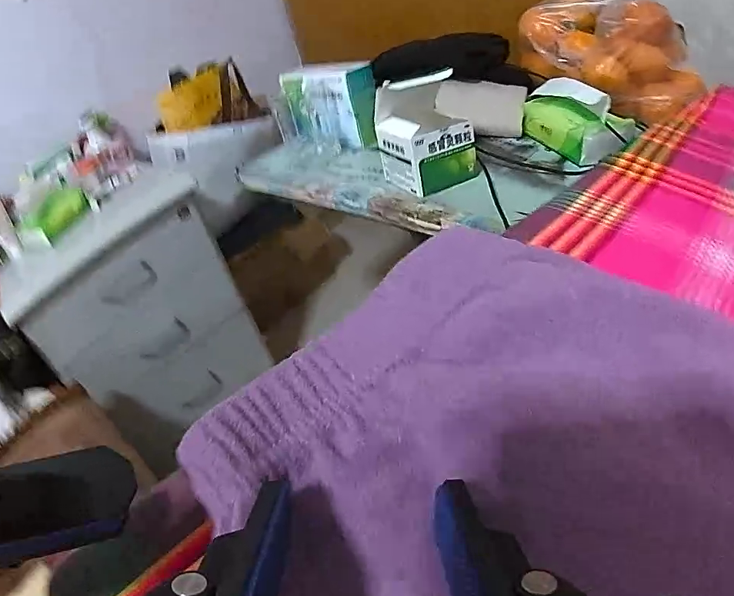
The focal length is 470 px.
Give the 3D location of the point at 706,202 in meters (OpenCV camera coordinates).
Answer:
(0.200, -0.065, 0.223)

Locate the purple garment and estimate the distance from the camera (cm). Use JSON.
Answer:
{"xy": [635, 445], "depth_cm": 10.7}

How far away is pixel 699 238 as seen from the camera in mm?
200

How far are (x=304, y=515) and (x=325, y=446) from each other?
0.83 inches

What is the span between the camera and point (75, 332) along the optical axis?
700 mm

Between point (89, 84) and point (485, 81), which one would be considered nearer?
point (485, 81)

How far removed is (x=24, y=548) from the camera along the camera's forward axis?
2.93 inches

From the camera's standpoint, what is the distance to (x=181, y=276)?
0.827 metres

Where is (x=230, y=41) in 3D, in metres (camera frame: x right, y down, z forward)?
(-0.382, -0.755, 1.176)

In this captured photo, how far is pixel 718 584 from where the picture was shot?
3.02 inches

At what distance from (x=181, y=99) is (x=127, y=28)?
0.337 meters

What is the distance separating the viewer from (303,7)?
1.188 meters

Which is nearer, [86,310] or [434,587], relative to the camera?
[434,587]

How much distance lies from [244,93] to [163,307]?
556mm

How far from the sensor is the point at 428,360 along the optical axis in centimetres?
14.2

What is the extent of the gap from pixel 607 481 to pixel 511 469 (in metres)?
0.026

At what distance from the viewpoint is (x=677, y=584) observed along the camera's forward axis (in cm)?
8.1

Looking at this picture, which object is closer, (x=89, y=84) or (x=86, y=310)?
(x=86, y=310)
